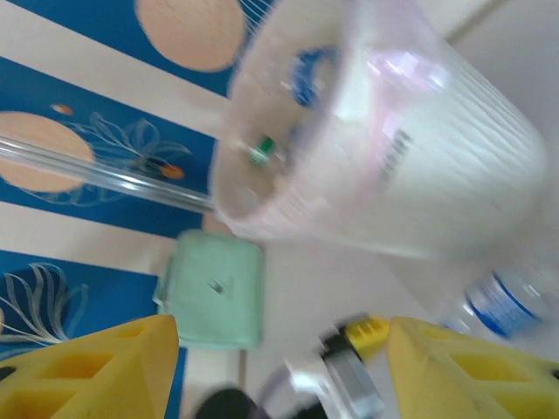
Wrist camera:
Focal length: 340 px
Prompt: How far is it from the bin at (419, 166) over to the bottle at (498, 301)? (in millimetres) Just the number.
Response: 169

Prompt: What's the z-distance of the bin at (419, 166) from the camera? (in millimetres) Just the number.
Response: 271

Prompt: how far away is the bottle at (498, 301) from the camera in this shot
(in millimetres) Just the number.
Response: 328

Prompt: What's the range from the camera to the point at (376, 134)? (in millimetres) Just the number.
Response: 231

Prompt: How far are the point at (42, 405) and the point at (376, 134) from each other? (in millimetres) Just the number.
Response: 219

